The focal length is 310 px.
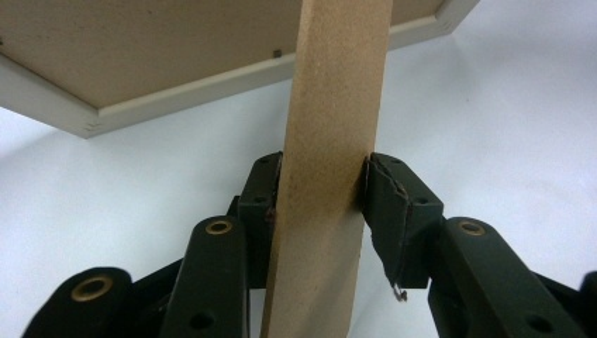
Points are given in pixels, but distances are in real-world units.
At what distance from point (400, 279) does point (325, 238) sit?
21 mm

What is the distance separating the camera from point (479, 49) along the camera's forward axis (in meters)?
0.199

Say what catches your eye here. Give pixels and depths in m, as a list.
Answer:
- stand leg (331, 141): 0.080 m

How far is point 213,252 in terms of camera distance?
6.2 centimetres

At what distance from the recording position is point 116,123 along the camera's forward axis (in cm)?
18.4

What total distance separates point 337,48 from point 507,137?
0.141m

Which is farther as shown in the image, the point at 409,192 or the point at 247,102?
the point at 247,102

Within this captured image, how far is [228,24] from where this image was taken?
0.484ft

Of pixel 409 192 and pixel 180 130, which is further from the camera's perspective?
pixel 180 130

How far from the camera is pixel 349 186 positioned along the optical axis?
0.090 m

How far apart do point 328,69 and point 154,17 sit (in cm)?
9.6

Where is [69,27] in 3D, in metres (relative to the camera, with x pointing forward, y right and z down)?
(0.121, -0.091, -0.057)

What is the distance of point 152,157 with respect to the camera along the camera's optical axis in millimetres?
180

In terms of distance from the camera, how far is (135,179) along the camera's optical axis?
0.174m

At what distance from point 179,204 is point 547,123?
0.690 feet

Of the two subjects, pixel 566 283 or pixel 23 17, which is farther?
pixel 566 283

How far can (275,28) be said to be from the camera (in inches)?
6.35

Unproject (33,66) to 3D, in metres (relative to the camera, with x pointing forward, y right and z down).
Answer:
(0.132, -0.116, -0.045)
